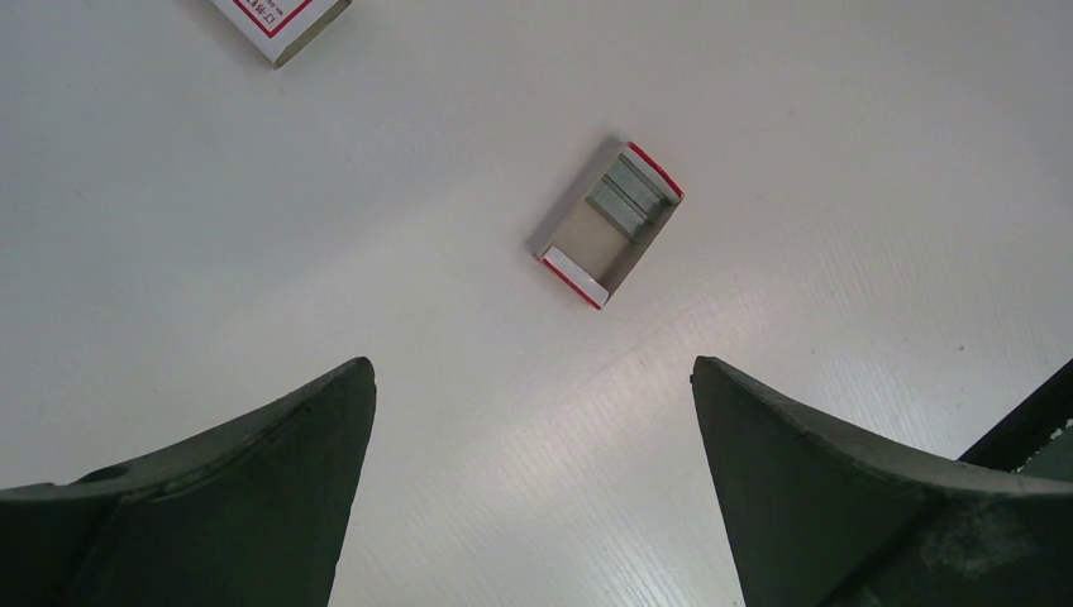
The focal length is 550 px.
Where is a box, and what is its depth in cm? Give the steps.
Pixel: (601, 239)
Endpoints: (567, 283), (656, 163)
Span in the image = √((656 - 567)² + (283 - 163)²) = 149 px
True span ≈ 7.0 cm
Distance from the camera = focal length · true span / span in the image = 550 · 7.0 / 149 = 25.8 cm
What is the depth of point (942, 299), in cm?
33.0
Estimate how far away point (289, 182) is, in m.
0.212
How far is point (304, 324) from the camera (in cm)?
22.1
